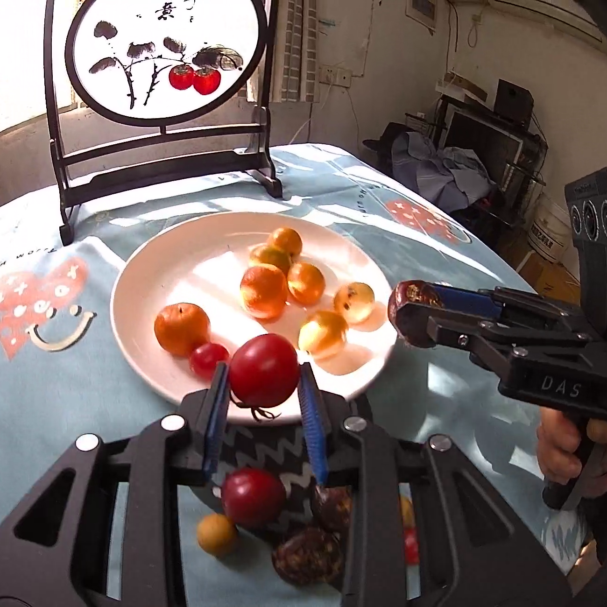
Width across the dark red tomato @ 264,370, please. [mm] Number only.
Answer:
28
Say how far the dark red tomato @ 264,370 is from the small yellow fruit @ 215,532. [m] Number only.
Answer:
0.111
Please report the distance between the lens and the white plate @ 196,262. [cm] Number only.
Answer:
30.7
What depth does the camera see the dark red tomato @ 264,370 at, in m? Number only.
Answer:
0.105
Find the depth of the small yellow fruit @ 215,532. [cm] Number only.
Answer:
12.1
